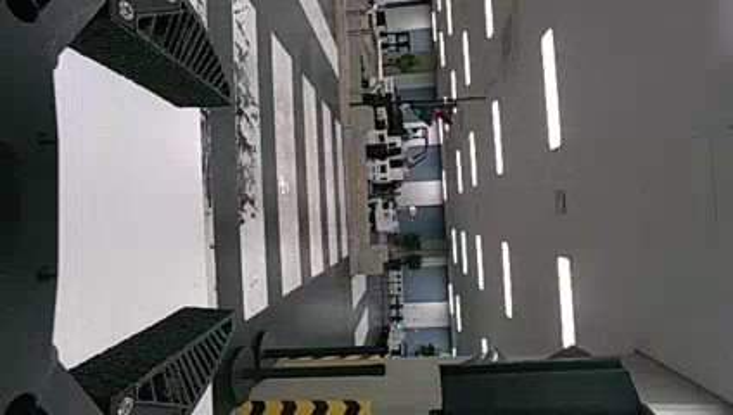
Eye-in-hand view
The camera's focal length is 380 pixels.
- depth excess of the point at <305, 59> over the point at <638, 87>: 1.7 metres
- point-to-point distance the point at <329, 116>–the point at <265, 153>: 2.7 metres
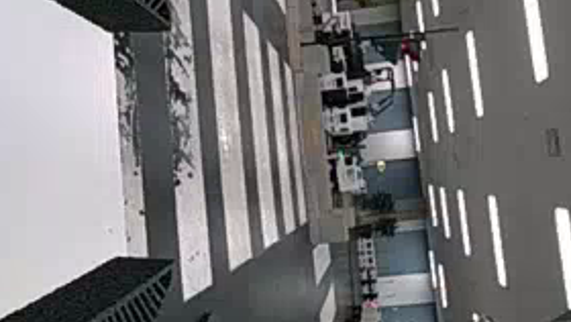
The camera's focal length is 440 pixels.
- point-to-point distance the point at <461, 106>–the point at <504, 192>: 2.3 metres
